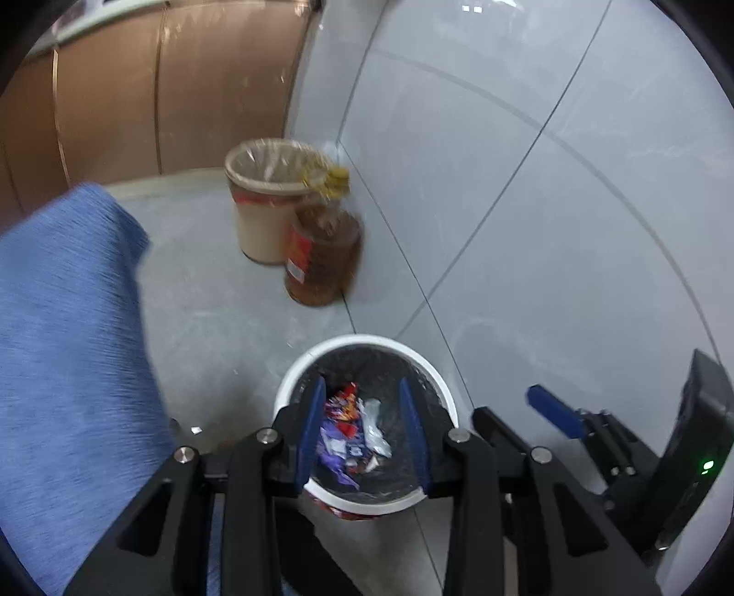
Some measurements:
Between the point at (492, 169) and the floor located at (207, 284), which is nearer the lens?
The point at (492, 169)
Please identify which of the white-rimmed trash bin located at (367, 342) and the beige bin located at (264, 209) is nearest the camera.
The white-rimmed trash bin
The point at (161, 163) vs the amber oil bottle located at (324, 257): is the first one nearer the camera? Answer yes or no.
No
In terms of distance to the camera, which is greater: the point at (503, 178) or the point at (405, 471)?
The point at (405, 471)
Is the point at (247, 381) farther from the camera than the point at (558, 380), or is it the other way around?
The point at (247, 381)
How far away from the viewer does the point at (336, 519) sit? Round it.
~44 centimetres
